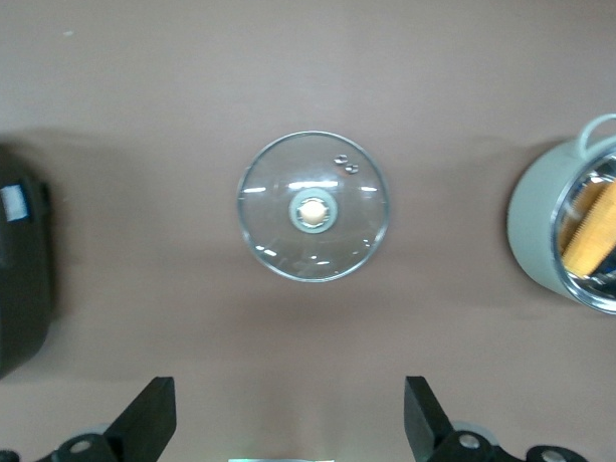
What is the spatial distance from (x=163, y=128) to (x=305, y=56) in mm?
241

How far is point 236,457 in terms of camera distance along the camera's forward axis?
0.704 m

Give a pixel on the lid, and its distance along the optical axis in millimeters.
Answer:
(281, 245), 632 millimeters

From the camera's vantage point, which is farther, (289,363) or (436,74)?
(289,363)

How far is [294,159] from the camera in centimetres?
60.7

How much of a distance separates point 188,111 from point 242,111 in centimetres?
8.2

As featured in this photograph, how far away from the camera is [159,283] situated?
64.5 centimetres

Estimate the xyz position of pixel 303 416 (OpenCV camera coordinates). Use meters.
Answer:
(-0.007, 0.331, 0.687)

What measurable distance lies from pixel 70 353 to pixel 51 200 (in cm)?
26.3

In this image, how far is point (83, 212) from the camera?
62.4 centimetres

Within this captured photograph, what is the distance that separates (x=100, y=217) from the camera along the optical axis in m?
0.625

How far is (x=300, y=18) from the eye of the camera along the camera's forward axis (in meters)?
0.571

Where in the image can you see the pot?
[539,224]

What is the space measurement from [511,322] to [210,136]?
58.6 centimetres

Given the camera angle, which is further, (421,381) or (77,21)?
(77,21)

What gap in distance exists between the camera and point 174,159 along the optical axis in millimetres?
608

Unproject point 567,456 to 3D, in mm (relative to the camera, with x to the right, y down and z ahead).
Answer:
(63, 55, 92)

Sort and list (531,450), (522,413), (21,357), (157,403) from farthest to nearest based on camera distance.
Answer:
1. (522,413)
2. (21,357)
3. (157,403)
4. (531,450)

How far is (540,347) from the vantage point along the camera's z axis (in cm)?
66.2
